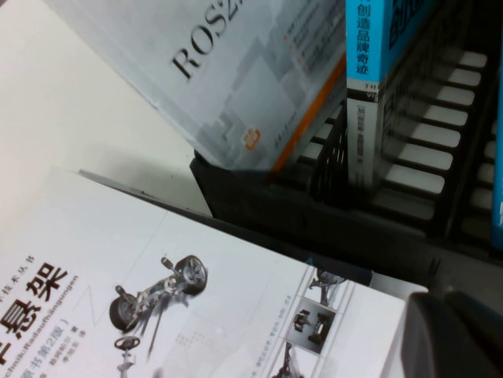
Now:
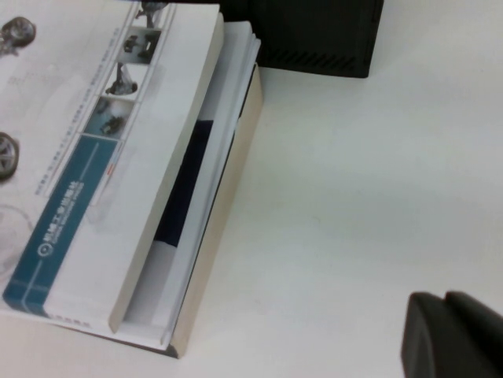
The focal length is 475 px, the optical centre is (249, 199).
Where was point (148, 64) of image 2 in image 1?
[319, 353]
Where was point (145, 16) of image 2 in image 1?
[319, 288]
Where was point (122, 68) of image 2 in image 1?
[290, 352]
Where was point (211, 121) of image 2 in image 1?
out of view
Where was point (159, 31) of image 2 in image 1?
[333, 313]
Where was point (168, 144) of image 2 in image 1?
out of view
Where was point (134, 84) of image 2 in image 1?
[302, 377]
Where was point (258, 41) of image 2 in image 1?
hidden
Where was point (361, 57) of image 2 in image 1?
out of view
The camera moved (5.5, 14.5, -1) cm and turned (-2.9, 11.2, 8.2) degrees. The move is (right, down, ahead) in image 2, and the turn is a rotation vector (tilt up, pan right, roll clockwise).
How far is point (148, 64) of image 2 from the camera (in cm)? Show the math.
In image 1: (319, 353)
Lens distortion: small
With the camera's turn undone = (319, 353) rotated by (2.9, -11.2, -8.2) degrees = (245, 320)
Disparity in y = 320 − 64 = 256 px
Pixels from centre = 320 − 199 = 121 px
Depth = (focal length × move down − pixels from centre × move ahead) ÷ disparity = (475 × 14.5 − 121 × (-1)) ÷ 256 = (6887.5 − (-121)) ÷ 256 = 7008.5 ÷ 256 = 27.4 cm
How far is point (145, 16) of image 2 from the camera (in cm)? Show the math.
In image 1: (319, 288)
Lens distortion: small
With the camera's turn undone = (319, 288) rotated by (2.9, -11.2, -8.2) degrees = (236, 258)
Disparity in y = 258 − 16 = 242 px
Pixels from centre = 258 − 199 = 59 px
Depth = (focal length × move down − pixels from centre × move ahead) ÷ disparity = (475 × 14.5 − 59 × (-1)) ÷ 242 = (6887.5 − (-59)) ÷ 242 = 6946.5 ÷ 242 = 28.7 cm
